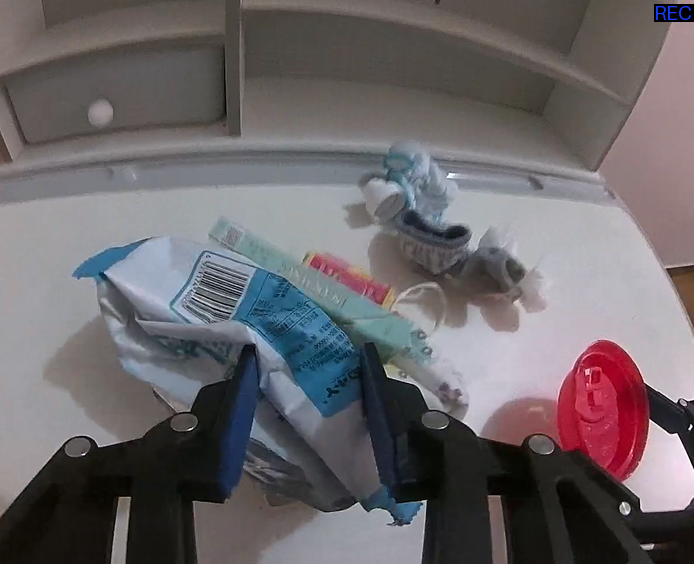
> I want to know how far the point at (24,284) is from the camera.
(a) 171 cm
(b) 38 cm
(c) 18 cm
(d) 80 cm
(c)
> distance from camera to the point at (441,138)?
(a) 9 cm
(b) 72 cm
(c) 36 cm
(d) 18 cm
(c)
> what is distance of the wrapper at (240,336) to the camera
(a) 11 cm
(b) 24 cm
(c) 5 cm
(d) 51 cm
(a)
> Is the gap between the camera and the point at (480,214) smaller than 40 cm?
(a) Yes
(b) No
(a)
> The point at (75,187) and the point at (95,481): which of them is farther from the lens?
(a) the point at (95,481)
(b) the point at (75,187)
(b)
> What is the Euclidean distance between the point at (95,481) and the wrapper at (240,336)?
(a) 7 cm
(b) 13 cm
(a)
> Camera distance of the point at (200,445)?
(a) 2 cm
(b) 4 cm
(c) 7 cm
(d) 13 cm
(c)
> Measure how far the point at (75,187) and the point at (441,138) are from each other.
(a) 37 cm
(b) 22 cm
(a)
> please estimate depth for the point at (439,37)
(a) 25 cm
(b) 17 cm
(a)
